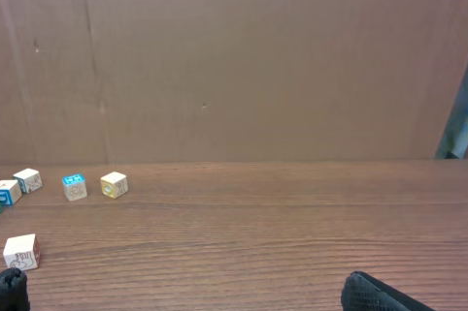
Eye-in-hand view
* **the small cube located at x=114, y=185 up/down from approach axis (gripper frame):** 0.158m down
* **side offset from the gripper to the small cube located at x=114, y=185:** 0.127m left
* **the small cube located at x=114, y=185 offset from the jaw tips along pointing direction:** 0.374m
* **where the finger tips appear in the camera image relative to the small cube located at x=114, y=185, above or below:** below
